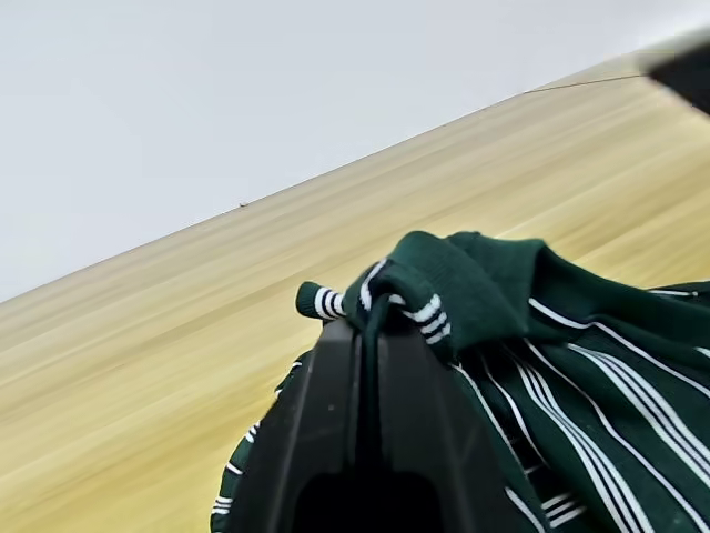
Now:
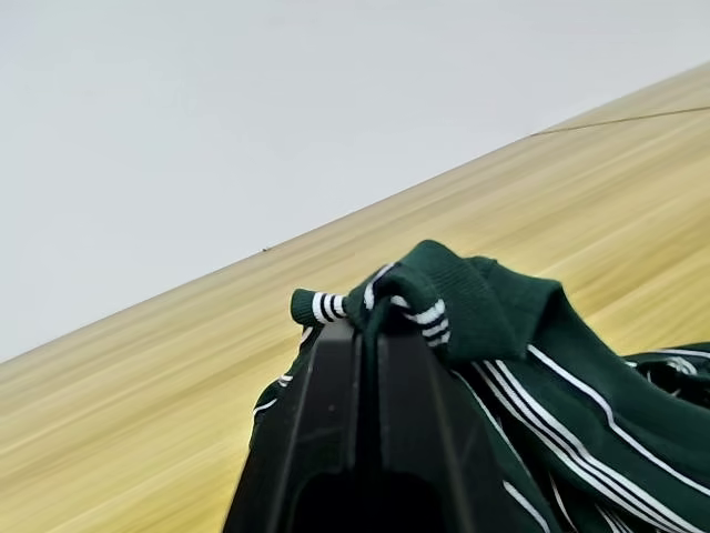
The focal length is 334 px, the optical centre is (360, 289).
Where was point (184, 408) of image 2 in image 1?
[154, 355]
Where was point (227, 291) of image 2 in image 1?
[203, 245]
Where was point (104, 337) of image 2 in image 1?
[72, 290]
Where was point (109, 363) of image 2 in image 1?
[77, 316]
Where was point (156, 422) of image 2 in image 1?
[125, 369]
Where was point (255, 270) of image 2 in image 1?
[233, 224]
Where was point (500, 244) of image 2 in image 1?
[487, 196]
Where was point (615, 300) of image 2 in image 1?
[599, 246]
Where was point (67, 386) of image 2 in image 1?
[32, 339]
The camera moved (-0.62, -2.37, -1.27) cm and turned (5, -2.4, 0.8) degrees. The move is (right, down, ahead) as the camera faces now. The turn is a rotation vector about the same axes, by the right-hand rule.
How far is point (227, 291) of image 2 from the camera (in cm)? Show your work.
Match in image 1: (203, 245)
Lens distortion: small
With the camera's turn undone = (203, 245) rotated by (-5, 2.4, -0.8) degrees = (220, 277)
Disparity in y = 277 - 291 = -14 px
Pixels from centre = 277 - 289 = -12 px
Depth = (focal length × move down - pixels from centre × move ahead) / disparity = (334 × (-2.37) - (-12) × (-1.27)) / (-14) = (-791.58 - 15.24) / (-14) = -806.82 / (-14) = 57.6 cm
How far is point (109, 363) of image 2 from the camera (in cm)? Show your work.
Match in image 1: (77, 316)
Lens distortion: small
With the camera's turn undone = (77, 316) rotated by (-5, 2.4, -0.8) degrees = (98, 348)
Disparity in y = 348 - 363 = -15 px
Pixels from centre = 348 - 289 = 59 px
Depth = (focal length × move down - pixels from centre × move ahead) / disparity = (334 × (-2.37) - 59 × (-1.27)) / (-15) = (-791.58 - (-74.93)) / (-15) = -716.65 / (-15) = 47.8 cm
